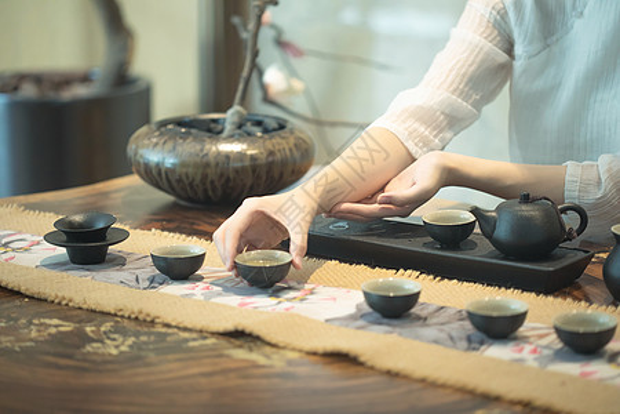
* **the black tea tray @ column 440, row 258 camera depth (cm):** 149.5
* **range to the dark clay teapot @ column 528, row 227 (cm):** 145.0
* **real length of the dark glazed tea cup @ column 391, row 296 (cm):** 5.9
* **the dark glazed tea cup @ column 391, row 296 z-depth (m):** 1.329
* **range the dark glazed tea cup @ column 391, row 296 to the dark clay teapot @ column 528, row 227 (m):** 0.217
